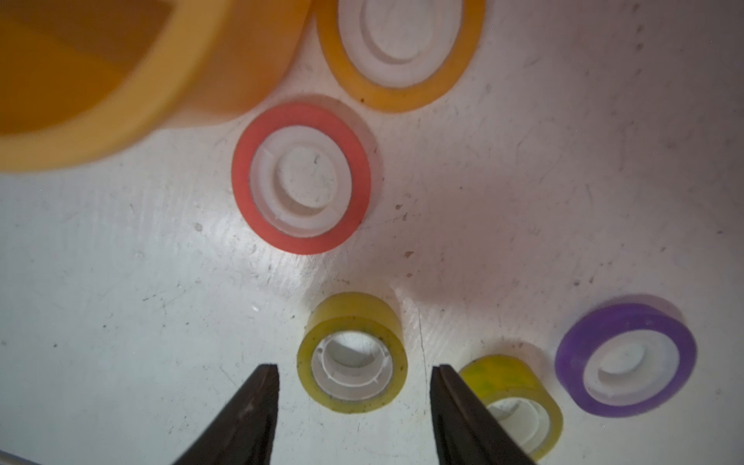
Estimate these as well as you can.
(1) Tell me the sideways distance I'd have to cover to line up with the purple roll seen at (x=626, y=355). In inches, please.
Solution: right: 5.1 inches
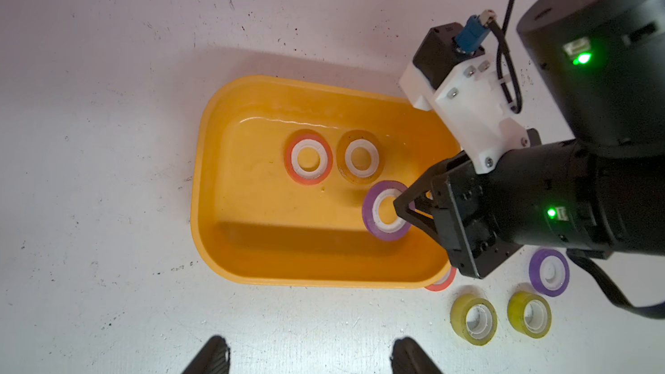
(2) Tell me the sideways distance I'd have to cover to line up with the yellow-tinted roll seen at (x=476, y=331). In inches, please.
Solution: right: 7.6 inches
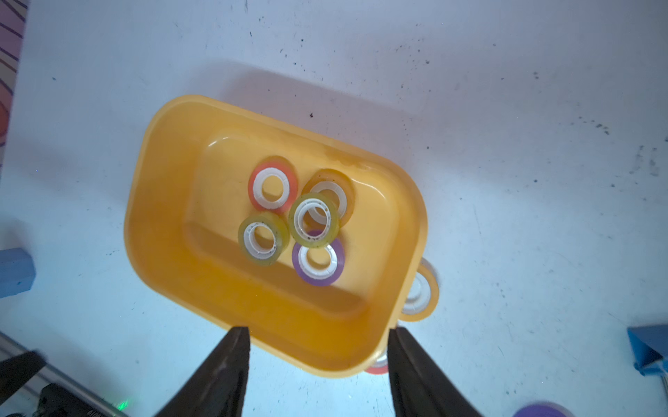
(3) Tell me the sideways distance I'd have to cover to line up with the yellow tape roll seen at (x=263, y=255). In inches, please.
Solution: left: 2.5 inches
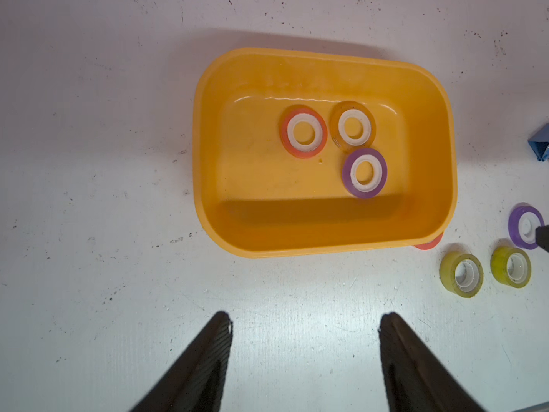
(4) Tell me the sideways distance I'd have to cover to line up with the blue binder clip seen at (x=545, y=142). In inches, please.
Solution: right: 13.2 inches
